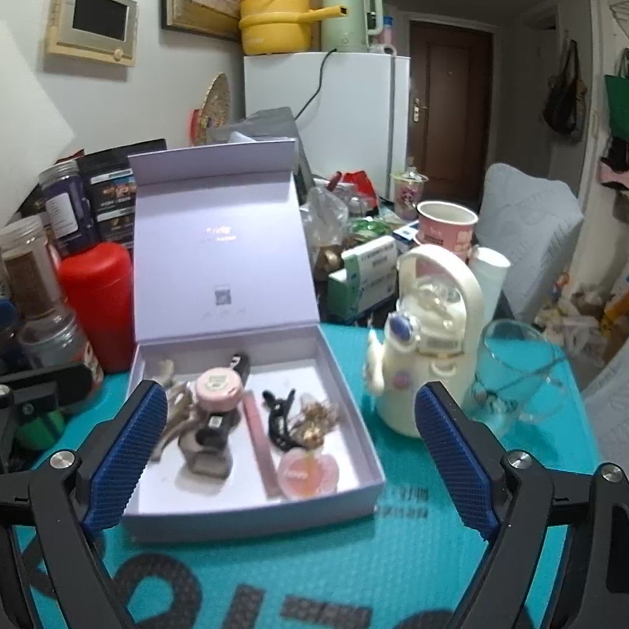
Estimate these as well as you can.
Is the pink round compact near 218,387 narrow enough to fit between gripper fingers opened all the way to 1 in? no
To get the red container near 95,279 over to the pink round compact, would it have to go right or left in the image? right
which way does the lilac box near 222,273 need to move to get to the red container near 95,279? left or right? left
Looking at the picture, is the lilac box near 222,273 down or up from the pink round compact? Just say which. up
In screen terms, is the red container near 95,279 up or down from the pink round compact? up
